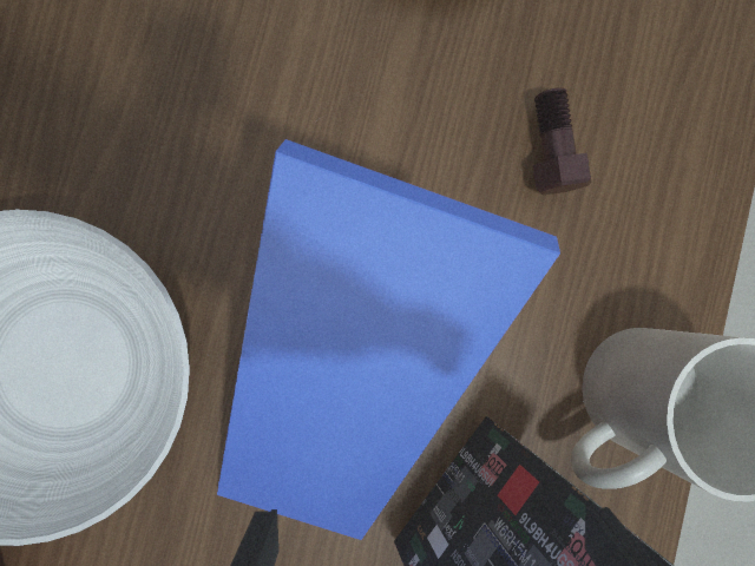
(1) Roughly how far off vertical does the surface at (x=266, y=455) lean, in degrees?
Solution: 48°
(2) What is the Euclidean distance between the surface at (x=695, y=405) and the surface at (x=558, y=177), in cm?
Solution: 17.6 centimetres
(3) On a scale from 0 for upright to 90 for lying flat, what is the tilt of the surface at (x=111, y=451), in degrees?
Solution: 50°
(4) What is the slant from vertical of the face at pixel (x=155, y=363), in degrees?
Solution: 53°
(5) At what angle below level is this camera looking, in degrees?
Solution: 86°
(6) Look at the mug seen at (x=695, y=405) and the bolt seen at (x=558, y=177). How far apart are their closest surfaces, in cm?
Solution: 9.6 centimetres
